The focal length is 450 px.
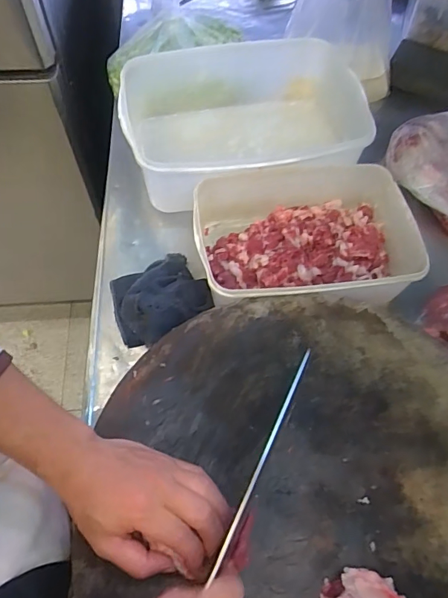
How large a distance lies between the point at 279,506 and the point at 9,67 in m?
0.690

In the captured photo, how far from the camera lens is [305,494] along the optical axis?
1.308 feet

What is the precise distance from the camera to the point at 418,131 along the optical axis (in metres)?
0.636

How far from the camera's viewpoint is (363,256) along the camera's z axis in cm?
58.9

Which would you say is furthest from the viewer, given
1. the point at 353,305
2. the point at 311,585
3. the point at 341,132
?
the point at 341,132

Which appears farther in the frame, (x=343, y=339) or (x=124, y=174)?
(x=124, y=174)

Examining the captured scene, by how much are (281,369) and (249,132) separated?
41.7 cm

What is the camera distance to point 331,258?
22.75 inches

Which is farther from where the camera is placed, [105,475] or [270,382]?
[270,382]

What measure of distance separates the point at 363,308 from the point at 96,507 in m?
0.326

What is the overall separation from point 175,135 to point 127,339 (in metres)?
0.355

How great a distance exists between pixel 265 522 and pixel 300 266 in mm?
290

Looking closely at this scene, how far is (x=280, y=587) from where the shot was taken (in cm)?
36.5

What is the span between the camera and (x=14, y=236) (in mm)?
934

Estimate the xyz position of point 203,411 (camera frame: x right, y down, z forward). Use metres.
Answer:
(-0.020, 0.109, 0.435)

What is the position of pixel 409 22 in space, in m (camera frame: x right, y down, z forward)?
(0.324, -0.483, 0.776)

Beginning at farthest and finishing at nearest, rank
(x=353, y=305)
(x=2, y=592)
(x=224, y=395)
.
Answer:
(x=353, y=305) > (x=224, y=395) > (x=2, y=592)

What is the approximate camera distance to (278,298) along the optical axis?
493 millimetres

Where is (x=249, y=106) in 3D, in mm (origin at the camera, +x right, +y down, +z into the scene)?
(41, -318, 737)

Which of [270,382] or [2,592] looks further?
[270,382]

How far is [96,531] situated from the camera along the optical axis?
0.342m

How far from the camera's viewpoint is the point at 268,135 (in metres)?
0.709

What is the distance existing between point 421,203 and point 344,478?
1.359 feet
